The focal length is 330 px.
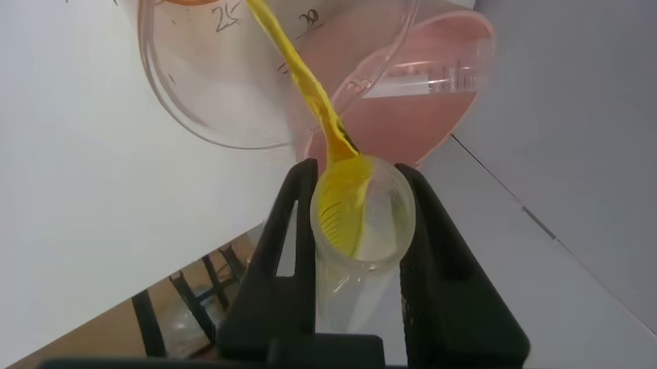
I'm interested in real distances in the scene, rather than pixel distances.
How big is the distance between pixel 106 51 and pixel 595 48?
299mm

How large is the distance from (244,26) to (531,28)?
0.218m

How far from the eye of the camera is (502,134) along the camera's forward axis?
34.5cm

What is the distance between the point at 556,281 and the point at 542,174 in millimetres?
121

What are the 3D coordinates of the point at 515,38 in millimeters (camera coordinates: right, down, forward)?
(156, -124, 272)

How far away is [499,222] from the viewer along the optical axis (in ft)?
1.257

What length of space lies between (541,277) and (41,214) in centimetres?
45.1

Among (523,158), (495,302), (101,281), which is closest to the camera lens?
(495,302)

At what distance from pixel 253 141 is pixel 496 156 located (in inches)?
10.60

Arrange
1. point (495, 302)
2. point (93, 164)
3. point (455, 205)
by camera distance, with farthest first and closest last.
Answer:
point (455, 205) > point (93, 164) > point (495, 302)

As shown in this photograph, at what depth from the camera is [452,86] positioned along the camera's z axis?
224 millimetres

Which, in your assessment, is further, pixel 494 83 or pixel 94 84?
pixel 494 83

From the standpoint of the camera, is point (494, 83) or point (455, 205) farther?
point (455, 205)

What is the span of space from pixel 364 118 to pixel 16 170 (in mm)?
236

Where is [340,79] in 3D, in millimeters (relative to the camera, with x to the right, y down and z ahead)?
(7, -54, 165)

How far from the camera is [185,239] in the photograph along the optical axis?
326 mm

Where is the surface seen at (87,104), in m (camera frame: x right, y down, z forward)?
(-0.127, -0.045, 0.176)

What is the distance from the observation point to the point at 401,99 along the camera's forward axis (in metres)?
0.281

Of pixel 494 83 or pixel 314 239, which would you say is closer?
pixel 314 239

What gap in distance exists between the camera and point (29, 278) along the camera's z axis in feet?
0.828

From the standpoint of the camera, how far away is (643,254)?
0.273 meters

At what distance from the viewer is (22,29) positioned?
13.9 cm

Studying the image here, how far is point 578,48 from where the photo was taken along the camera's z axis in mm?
233
